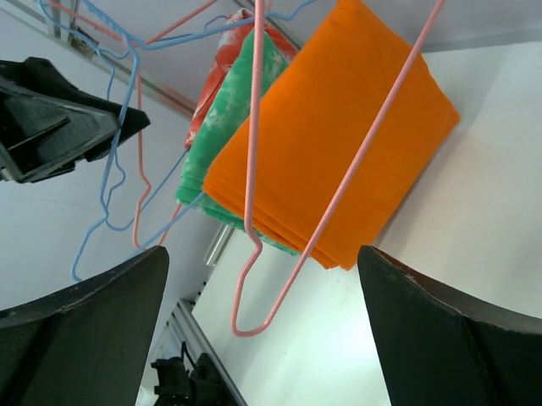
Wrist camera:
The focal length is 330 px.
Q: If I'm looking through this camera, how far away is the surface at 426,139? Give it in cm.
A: 43.9 centimeters
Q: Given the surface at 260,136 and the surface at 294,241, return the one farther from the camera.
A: the surface at 294,241
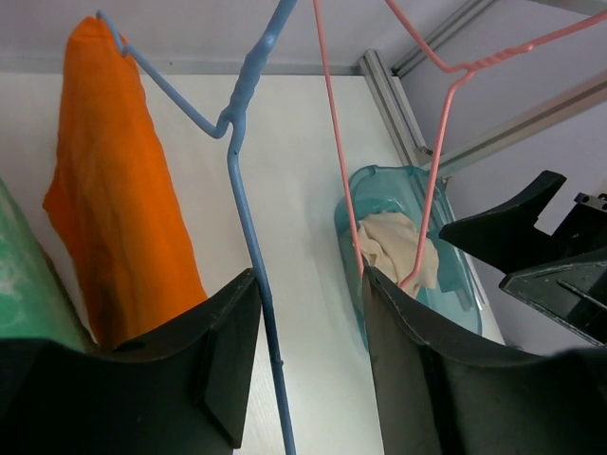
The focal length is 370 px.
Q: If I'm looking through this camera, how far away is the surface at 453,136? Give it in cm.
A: 86.4 centimeters
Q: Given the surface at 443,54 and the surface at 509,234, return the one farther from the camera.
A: the surface at 443,54
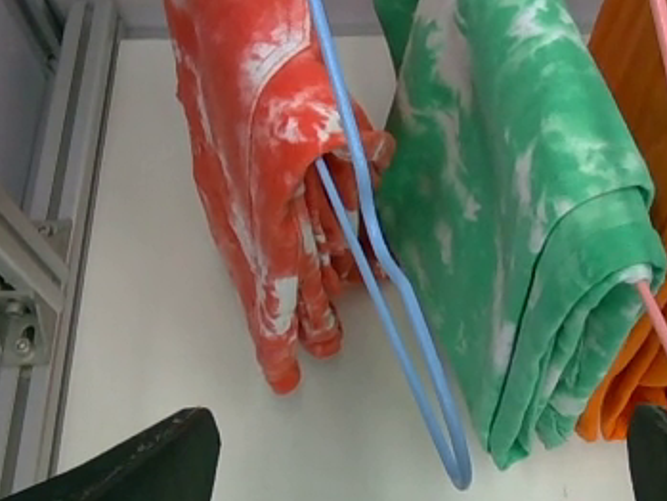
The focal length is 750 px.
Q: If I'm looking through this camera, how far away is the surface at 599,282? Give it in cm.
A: 25.4 centimeters
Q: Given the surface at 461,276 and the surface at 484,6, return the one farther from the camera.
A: the surface at 461,276
